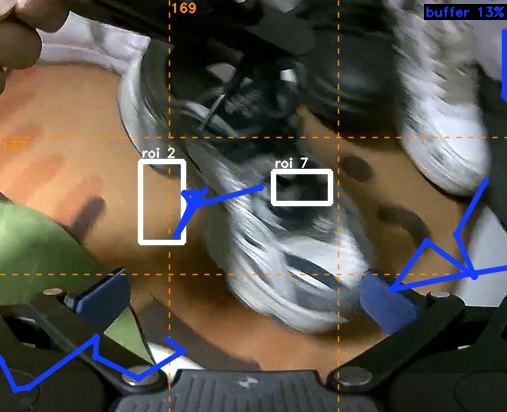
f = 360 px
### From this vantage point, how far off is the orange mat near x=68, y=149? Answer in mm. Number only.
346

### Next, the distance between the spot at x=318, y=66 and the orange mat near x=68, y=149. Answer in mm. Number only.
277

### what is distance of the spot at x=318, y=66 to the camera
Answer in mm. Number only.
349

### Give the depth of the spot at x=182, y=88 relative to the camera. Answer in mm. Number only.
187

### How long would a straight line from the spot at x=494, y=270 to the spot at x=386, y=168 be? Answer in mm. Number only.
180

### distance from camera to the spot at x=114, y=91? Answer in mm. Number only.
378

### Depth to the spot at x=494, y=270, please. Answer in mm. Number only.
346

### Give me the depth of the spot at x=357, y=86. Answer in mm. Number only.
327

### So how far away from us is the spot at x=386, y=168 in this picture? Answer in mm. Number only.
375

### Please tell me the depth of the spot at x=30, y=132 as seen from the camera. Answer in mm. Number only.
349

